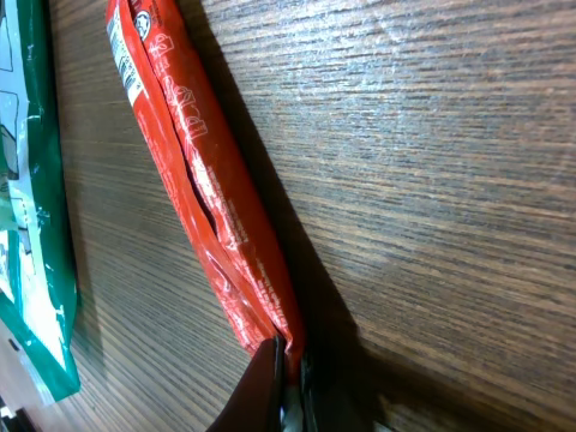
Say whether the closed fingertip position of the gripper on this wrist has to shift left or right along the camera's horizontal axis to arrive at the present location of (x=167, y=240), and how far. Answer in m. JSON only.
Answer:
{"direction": "left", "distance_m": 0.042}

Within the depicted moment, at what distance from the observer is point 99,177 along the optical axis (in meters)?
0.16

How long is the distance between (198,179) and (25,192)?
132 millimetres

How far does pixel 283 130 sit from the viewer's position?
89 millimetres

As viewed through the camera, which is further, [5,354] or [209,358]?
[5,354]

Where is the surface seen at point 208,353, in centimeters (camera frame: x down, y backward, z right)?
(4.7, -13.2, -2.7)

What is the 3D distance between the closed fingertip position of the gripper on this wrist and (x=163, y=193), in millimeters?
69

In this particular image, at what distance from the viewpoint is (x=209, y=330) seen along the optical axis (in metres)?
0.13

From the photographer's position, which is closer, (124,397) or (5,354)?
(124,397)

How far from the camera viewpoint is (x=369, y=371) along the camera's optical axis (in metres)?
0.09

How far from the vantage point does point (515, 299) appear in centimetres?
6.3

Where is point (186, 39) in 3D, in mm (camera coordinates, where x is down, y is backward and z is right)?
(-45, -99, -26)

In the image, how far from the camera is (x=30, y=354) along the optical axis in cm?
23.5

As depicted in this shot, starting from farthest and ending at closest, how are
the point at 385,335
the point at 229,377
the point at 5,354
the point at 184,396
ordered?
the point at 5,354
the point at 184,396
the point at 229,377
the point at 385,335

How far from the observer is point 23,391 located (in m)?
0.41

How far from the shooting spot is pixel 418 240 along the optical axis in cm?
7.2

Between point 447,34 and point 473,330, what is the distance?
0.166ft

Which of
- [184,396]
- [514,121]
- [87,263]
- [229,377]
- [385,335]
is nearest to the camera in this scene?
[514,121]

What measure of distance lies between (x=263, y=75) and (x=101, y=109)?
8.8 cm

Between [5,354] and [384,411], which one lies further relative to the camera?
[5,354]

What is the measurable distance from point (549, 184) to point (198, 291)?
0.10 metres

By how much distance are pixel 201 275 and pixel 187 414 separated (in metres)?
0.07

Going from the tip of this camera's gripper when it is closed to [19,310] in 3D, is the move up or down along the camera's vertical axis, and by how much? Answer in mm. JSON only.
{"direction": "down", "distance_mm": 24}

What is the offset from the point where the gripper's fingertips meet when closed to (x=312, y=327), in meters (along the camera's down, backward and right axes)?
(-0.007, -0.001, 0.005)

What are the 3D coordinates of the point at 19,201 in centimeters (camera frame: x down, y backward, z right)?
(-0.7, -18.6, -12.8)

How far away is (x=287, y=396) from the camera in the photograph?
81 millimetres

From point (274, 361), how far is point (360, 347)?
0.068 feet
